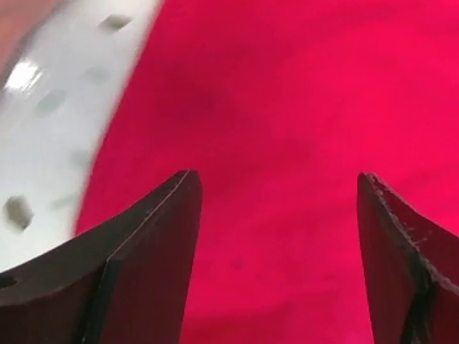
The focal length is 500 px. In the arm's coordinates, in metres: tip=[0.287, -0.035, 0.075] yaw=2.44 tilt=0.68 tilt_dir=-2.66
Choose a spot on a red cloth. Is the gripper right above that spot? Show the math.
Red cloth: at (446, 3)
Where the gripper would land: (238, 127)
Error right in the picture ≈ 0.095 m
Error up in the picture ≈ 0.052 m
Picture right, in the arm's axes = (cos(yaw), sin(yaw)) = (cos(2.44), sin(2.44)) = (-0.764, 0.645)
Picture up, in the arm's axes = (-sin(yaw), cos(yaw)) = (-0.645, -0.764)
Move = error right * picture right + error up * picture up = 0.095 * (-0.764, 0.645) + 0.052 * (-0.645, -0.764) = (-0.106, 0.022) m
Goal = tip + move = (0.287, -0.035) + (-0.106, 0.022) = (0.181, -0.013) m
Distance to move = sqrt((-0.106)^2 + 0.022^2) = 0.108 m
Lined up (within 0.02 m)? 0.108 >= 0.02, so no
